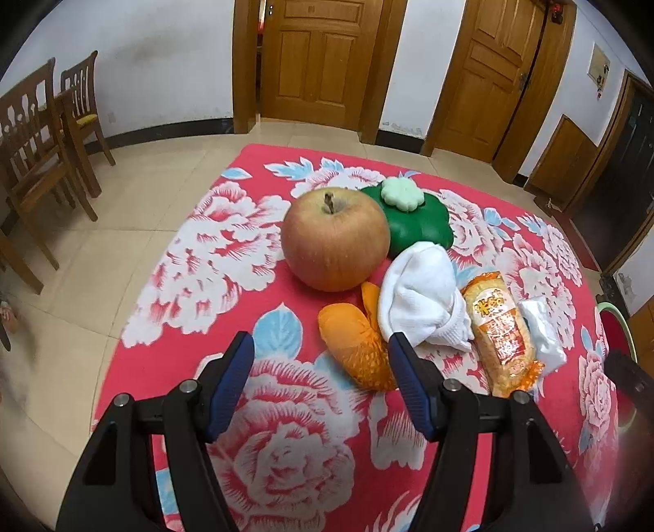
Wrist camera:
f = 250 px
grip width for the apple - 65 millimetres
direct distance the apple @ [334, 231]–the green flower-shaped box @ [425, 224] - 103 millimetres
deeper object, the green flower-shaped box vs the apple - the green flower-shaped box
